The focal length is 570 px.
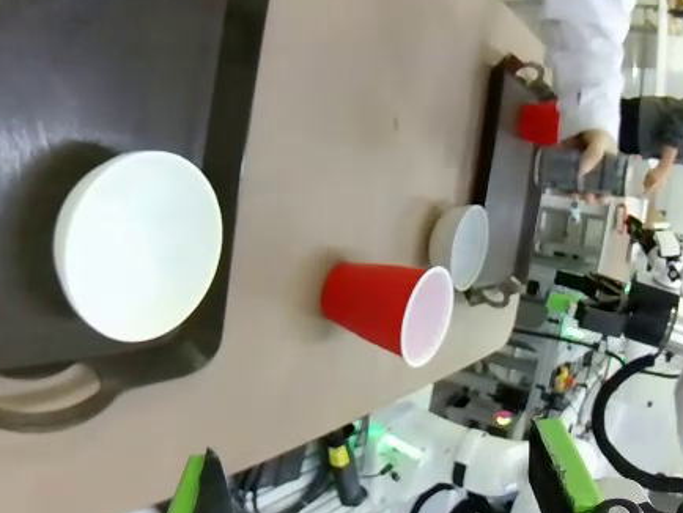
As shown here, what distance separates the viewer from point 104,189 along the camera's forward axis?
0.30 metres

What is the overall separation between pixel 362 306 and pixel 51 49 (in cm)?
41.0

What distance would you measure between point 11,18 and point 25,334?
0.669 feet

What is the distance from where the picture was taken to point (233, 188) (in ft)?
1.50

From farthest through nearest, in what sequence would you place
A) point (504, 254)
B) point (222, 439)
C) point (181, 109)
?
point (504, 254) → point (222, 439) → point (181, 109)

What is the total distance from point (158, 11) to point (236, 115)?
11.0 cm

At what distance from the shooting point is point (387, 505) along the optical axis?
5.211 ft

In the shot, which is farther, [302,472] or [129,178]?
[302,472]

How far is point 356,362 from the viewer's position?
80.2 cm

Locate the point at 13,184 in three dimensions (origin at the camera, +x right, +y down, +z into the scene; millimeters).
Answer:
(-202, -42, 310)

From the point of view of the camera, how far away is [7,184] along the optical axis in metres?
0.31

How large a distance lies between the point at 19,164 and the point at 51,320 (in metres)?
0.11

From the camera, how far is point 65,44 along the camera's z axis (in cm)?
31.4

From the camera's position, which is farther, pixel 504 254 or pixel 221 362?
pixel 504 254

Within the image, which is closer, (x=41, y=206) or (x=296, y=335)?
(x=41, y=206)

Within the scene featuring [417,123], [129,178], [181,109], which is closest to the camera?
[129,178]

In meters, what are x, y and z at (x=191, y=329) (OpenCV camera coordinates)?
(-0.126, 0.062, 0.466)

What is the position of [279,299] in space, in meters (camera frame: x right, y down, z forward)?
(-0.066, 0.046, 0.607)

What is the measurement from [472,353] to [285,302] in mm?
691

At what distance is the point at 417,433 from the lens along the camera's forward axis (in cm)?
150.7

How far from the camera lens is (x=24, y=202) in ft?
1.05

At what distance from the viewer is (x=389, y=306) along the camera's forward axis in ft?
1.95

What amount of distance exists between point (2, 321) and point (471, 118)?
83.9 cm
